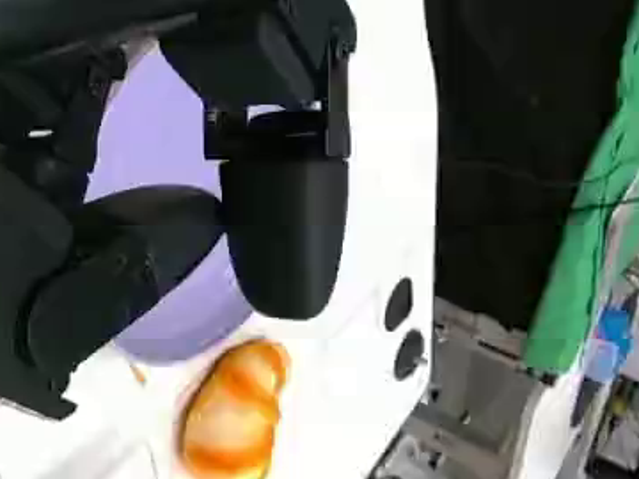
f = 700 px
Query: For the spot at (597, 258) and the plate at (149, 141), which is farther from the camera?
Result: the spot at (597, 258)
Query: What's the camera's distance to the spot at (462, 105)? (Unit: mm) Roughly is fine.
Result: 943 millimetres
Query: Is it the spot at (439, 235) or the spot at (297, 369) that's closer to the camera?
Result: the spot at (297, 369)
Query: At what distance from the camera does the spot at (524, 462) appear? (Unit: mm) Roughly is fine.
Result: 1071 millimetres
Query: For this image, determine the depth of the spot at (414, 116). (Unit: mm) Roughly is fine.
Result: 623 millimetres
